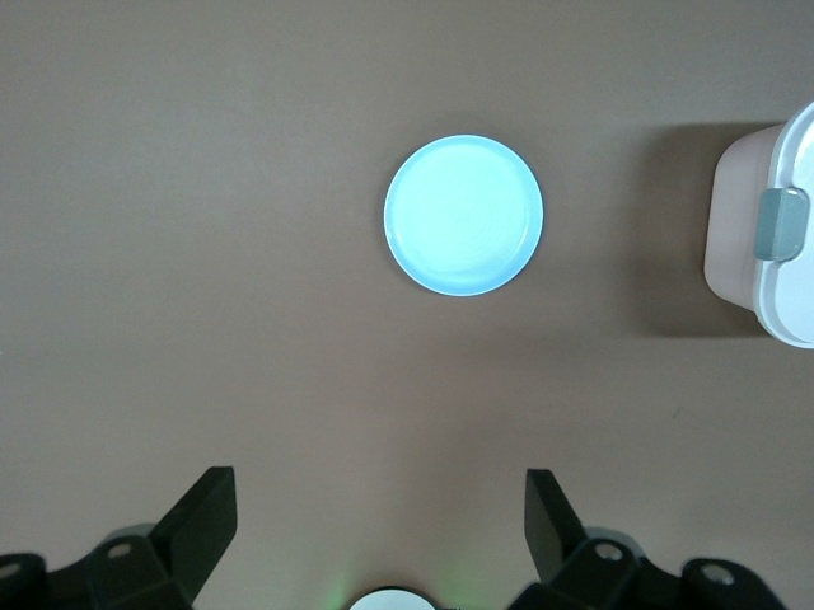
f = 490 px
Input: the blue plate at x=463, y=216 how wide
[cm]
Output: Best guess: 18.5 cm.
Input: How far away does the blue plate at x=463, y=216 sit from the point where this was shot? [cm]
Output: Roughly 59.1 cm.
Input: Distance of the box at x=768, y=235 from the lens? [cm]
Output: The depth is 44.7 cm.
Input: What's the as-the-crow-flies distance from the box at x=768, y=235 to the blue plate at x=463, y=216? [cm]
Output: Just about 30.4 cm.
